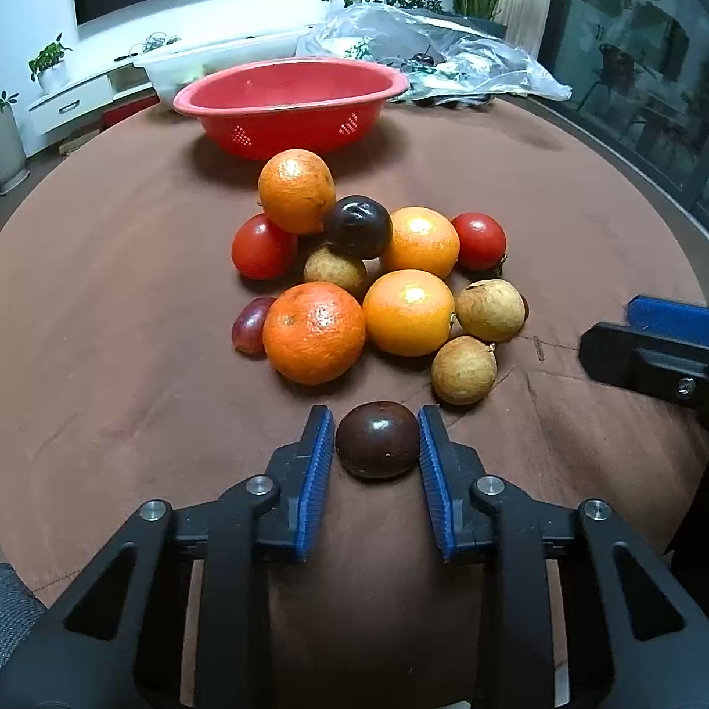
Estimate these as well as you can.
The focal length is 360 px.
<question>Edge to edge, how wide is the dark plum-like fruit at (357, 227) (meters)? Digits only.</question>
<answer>0.027</answer>
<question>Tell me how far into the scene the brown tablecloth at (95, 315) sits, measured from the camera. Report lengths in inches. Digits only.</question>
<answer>5.9</answer>
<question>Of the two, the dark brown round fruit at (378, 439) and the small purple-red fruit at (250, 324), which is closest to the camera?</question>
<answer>dark brown round fruit</answer>
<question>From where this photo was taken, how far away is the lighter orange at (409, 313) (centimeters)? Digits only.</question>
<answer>12.9</answer>
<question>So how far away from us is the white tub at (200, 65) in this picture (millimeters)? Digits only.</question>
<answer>274</answer>
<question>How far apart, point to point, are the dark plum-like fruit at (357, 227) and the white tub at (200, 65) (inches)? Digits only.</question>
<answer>13.0</answer>
